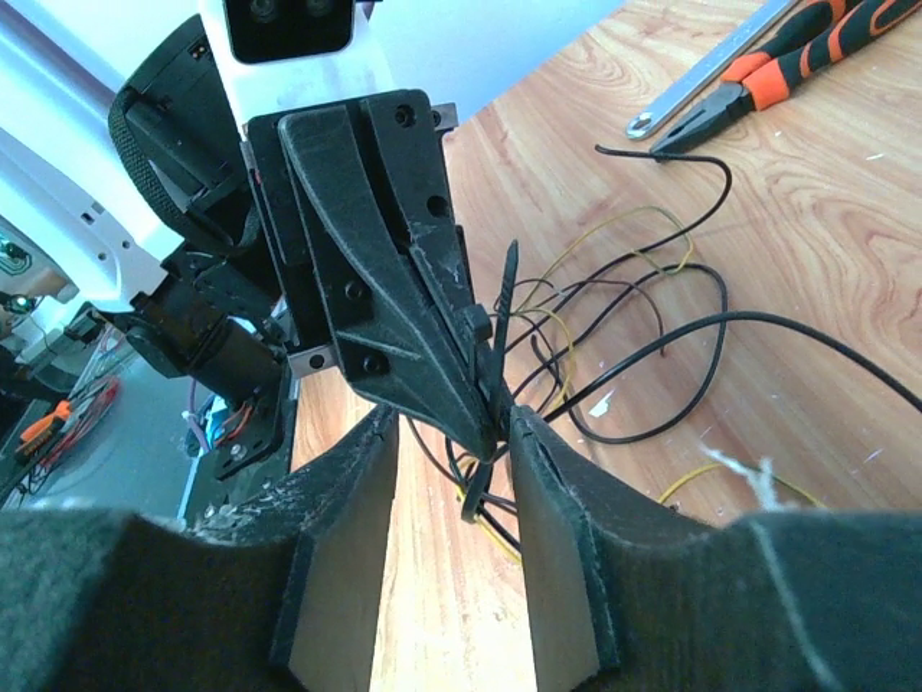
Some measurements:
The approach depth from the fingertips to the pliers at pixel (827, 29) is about 298 millimeters.
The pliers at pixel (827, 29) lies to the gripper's right.
